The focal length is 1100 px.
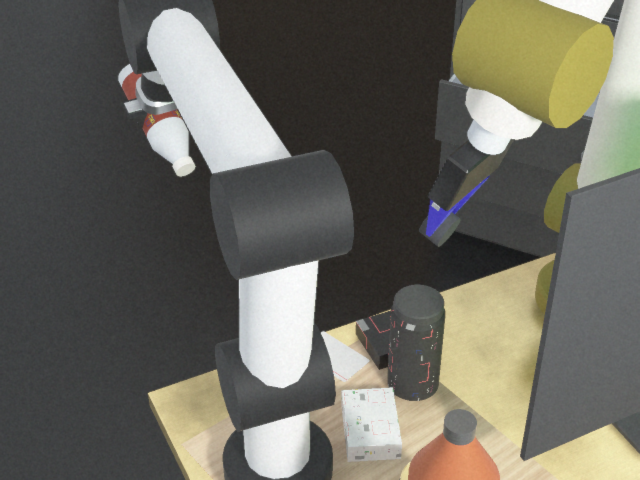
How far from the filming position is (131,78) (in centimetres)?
163.6

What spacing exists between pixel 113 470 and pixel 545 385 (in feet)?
4.229

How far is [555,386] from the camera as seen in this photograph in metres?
1.176

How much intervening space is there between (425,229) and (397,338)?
25.2 centimetres

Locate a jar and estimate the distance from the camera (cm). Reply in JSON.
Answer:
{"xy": [416, 342], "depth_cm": 136.7}

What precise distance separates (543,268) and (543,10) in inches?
27.10

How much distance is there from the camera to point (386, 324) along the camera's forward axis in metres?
1.516

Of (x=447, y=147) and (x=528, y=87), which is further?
(x=447, y=147)

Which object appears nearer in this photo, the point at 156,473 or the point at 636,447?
the point at 636,447

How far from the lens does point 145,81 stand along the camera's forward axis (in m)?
1.524

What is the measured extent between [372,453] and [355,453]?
0.021 meters

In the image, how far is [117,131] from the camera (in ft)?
10.385

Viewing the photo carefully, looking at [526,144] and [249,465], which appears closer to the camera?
[249,465]

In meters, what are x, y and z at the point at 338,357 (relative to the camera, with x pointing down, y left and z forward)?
(0.160, -0.025, 1.504)

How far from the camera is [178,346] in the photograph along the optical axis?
250.0cm

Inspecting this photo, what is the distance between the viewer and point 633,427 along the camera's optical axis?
139.7cm

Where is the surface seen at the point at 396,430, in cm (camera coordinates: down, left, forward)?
(23.6, -9.5, 136.7)

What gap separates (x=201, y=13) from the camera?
1.420 metres
